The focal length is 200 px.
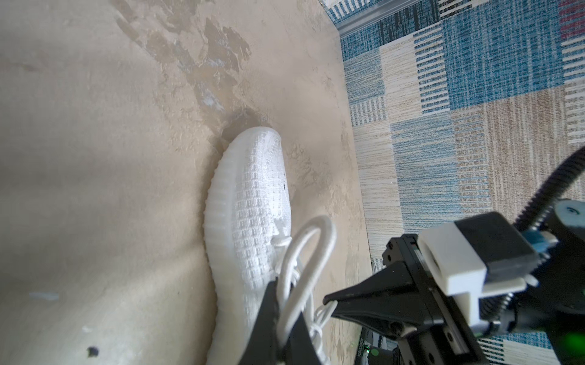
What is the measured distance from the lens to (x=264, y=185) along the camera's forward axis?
156mm

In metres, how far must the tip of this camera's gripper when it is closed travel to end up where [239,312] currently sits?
0.058

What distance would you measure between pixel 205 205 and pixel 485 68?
0.712 metres

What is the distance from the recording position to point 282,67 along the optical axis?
28.0 cm

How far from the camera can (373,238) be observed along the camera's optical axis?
703mm

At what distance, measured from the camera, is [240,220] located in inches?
5.54

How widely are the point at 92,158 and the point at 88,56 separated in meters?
0.050

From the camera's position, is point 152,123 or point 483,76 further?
point 483,76

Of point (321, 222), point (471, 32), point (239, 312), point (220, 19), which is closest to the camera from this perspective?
point (321, 222)

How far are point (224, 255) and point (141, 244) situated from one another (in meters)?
0.049

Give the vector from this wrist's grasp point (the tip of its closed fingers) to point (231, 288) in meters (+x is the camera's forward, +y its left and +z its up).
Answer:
(0.043, 0.032, -0.020)

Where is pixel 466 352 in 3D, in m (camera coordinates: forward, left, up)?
(0.148, -0.135, -0.119)

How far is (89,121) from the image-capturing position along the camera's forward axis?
10.1 cm

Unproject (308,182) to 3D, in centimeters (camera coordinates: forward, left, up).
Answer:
(31.2, -4.2, -0.9)

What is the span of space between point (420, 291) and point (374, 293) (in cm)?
3.6

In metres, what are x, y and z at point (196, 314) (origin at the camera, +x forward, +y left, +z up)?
(0.138, 0.057, -0.088)

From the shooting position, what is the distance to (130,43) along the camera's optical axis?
0.121 meters

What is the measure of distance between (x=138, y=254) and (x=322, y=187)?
0.948 ft

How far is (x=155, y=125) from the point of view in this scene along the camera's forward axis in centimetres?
12.8

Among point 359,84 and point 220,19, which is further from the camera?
point 359,84

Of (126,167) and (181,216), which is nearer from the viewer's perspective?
(126,167)

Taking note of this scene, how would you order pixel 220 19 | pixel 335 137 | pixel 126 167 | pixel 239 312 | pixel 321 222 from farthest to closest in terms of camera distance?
pixel 335 137 > pixel 220 19 > pixel 239 312 > pixel 126 167 > pixel 321 222

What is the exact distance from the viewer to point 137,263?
112mm

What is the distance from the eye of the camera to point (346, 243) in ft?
1.486

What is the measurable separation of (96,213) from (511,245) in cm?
21.7

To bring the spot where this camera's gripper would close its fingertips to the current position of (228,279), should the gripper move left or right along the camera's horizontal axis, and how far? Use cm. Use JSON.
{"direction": "left", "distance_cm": 3.5}

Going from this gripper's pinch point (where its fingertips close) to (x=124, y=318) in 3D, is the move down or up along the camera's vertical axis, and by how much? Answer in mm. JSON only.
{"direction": "down", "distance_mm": 18}
